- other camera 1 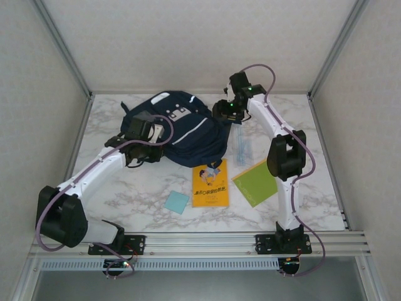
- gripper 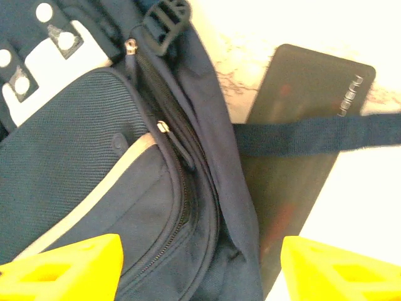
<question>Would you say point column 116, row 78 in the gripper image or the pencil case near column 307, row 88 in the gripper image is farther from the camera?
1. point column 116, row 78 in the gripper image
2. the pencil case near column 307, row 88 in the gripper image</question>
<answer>2.</answer>
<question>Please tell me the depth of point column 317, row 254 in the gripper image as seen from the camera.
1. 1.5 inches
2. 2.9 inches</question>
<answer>2.</answer>
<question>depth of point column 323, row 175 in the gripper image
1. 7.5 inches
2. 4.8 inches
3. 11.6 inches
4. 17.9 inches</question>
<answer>1.</answer>
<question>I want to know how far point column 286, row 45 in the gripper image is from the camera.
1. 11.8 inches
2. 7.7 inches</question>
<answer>2.</answer>
